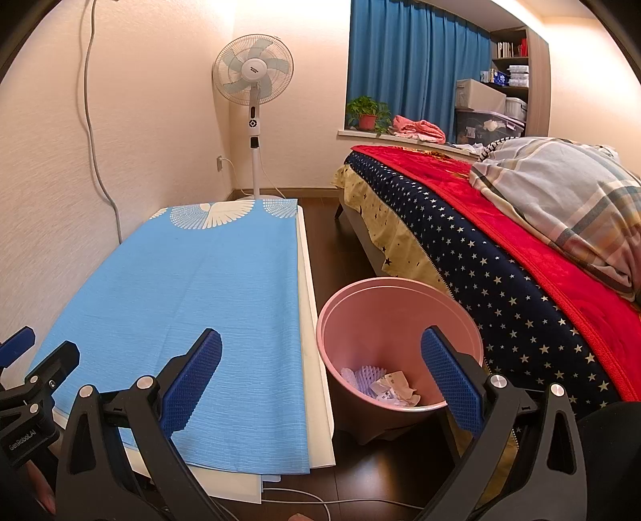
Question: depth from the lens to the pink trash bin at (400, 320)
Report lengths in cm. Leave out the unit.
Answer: 43.7

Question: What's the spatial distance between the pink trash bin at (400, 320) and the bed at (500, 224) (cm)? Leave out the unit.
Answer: 25.5

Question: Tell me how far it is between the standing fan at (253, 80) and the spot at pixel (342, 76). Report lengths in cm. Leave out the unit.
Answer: 64.2

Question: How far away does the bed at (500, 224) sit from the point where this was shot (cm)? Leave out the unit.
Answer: 33.2

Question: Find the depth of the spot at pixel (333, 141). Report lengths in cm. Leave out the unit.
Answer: 153.9

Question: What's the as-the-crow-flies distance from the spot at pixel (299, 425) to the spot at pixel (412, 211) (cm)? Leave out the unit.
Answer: 47.0

